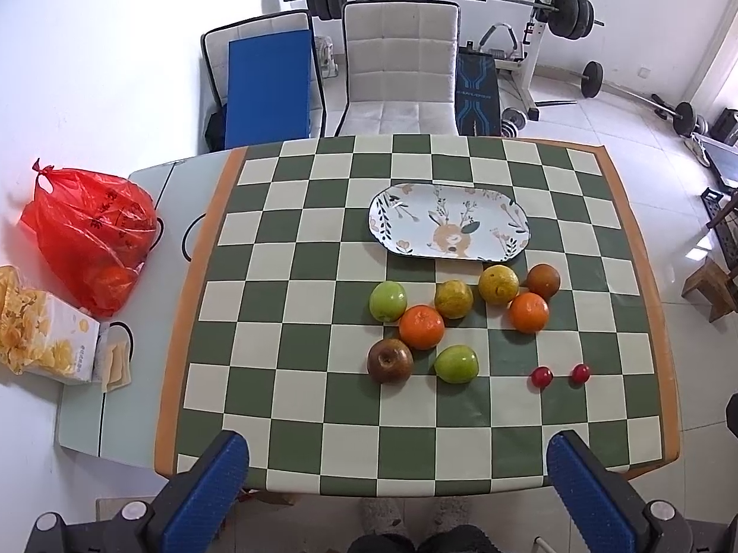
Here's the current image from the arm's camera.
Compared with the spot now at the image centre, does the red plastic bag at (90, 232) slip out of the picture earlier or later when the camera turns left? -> later
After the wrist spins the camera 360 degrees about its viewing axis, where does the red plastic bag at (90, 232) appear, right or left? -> left
